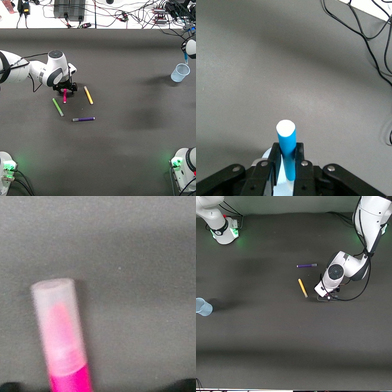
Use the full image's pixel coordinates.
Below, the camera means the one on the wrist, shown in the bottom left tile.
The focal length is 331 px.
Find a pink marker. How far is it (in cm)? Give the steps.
Pixel: (67, 377)
Edge pixels: (50, 384), (89, 377)
Span in the image = √((89 - 50)² + (384 - 377)²) = 40 px
Real span ≈ 1.6 cm
Distance from the camera = focal length · real span / span in the image = 331 · 1.6 / 40 = 13.2 cm
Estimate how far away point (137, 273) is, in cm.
13.1
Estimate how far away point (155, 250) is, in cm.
12.8
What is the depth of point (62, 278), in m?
0.131
